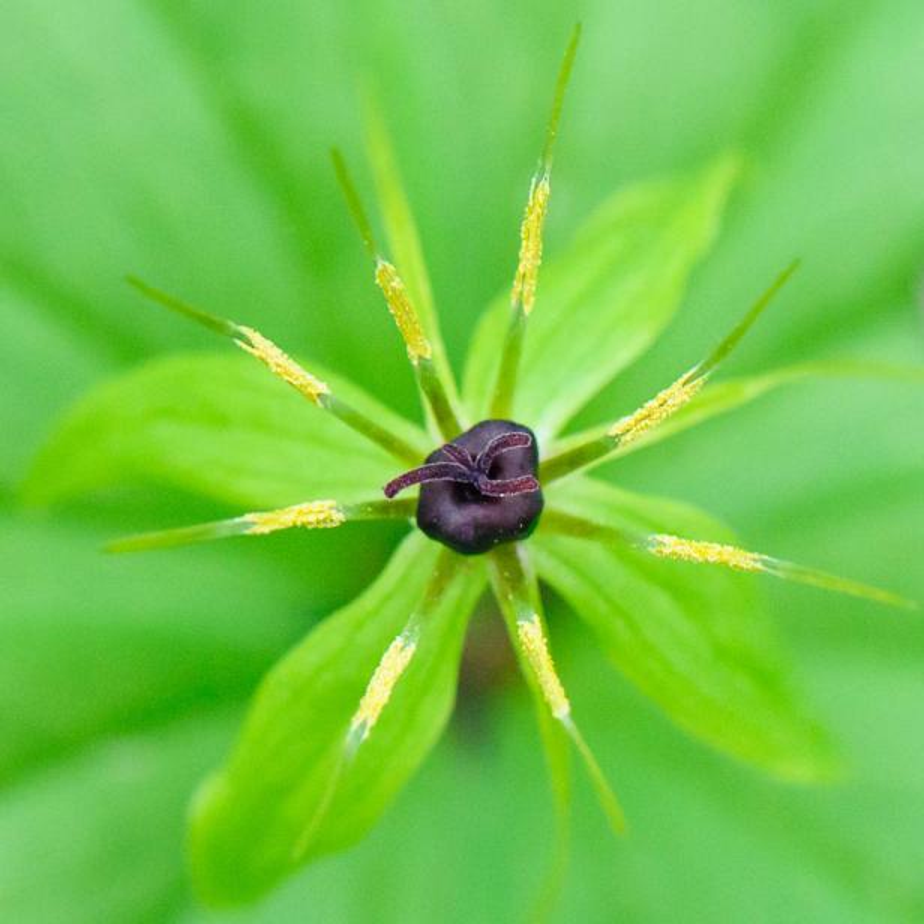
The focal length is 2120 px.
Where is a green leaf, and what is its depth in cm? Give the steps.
Position in the image: (215, 438)
Edge pixels: (53, 435), (425, 441)
Apparent size = √((425 − 53)² + (441 − 435)²) = 372 px
True size ≈ 2.6 cm
Distance from the camera = focal length × true size ÷ apparent size = 2120 × 2.6 ÷ 372 = 14.8 cm
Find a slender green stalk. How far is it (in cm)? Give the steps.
Position in the image: (530, 246)
Edge pixels: (500, 414), (578, 24)
Apparent size = √((578 − 500)² + (414 − 24)²) = 398 px
True size ≈ 2.4 cm
Distance from the camera = focal length × true size ÷ apparent size = 2120 × 2.4 ÷ 398 = 12.8 cm
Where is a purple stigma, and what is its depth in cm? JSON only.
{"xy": [470, 470], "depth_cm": 12.3}
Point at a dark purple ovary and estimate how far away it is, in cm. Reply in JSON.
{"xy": [479, 488], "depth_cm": 12.2}
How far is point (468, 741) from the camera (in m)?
0.183
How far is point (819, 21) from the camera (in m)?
0.182
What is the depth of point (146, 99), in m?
0.170
